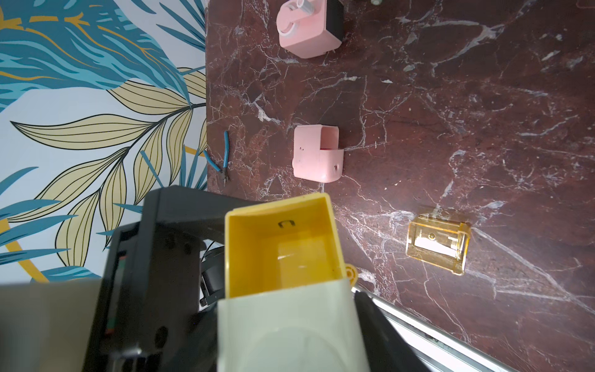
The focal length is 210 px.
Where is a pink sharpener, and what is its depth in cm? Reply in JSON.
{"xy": [308, 21], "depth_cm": 27.3}
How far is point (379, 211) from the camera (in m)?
0.312
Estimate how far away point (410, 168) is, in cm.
27.8
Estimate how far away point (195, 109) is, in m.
0.619
